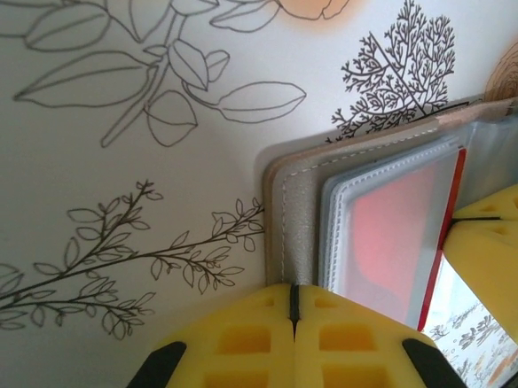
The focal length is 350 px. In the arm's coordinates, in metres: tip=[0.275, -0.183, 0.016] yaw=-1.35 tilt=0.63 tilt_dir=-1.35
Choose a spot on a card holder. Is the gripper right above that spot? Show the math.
Card holder: at (297, 220)
Going straight down, the gripper lands at: (283, 291)
Offset right in the picture: about 0.001 m
Offset up in the picture: about 0.026 m
Picture right, in the arm's axes = (cos(yaw), sin(yaw)) = (cos(-1.35), sin(-1.35)) = (0.219, -0.976)
Picture up, in the arm's axes = (-sin(yaw), cos(yaw)) = (0.976, 0.219)
Move = offset right * picture right + offset up * picture up = 0.001 * (0.219, -0.976) + 0.026 * (0.976, 0.219) = (0.026, 0.005) m
Goal = tip + move = (0.275, -0.183) + (0.026, 0.005) = (0.301, -0.178) m
Distance to move = sqrt(0.026^2 + 0.005^2) = 0.026 m
Lined up (within 0.02 m)? 0.026 >= 0.02, so no
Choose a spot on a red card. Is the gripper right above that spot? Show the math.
Red card: at (390, 228)
Going straight down, the gripper lands at: (283, 291)
Offset right in the picture: about 0.031 m
Offset up in the picture: about 0.014 m
Picture right, in the arm's axes = (cos(yaw), sin(yaw)) = (cos(-1.35), sin(-1.35)) = (0.219, -0.976)
Picture up, in the arm's axes = (-sin(yaw), cos(yaw)) = (0.976, 0.219)
Move = offset right * picture right + offset up * picture up = 0.031 * (0.219, -0.976) + 0.014 * (0.976, 0.219) = (0.020, -0.027) m
Goal = tip + move = (0.275, -0.183) + (0.020, -0.027) = (0.295, -0.210) m
Distance to move = sqrt(0.020^2 + (-0.027)^2) = 0.034 m
Lined up (within 0.02 m)? 0.034 >= 0.02, so no
